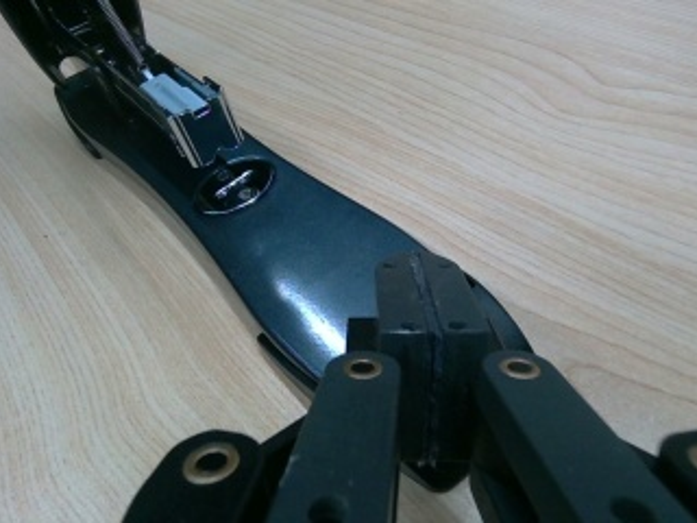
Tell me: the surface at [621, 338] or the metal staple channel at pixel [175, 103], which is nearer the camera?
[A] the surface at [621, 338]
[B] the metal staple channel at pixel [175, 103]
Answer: A
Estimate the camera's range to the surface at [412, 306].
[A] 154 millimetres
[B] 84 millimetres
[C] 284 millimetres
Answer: B
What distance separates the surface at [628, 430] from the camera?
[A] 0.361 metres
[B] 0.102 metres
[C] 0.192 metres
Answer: B
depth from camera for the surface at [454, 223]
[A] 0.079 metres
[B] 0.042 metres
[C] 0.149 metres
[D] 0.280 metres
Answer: C
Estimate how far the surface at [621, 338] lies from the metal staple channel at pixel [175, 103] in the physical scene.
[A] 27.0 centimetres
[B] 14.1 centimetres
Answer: B
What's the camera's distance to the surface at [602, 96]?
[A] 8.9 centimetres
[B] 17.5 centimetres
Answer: B
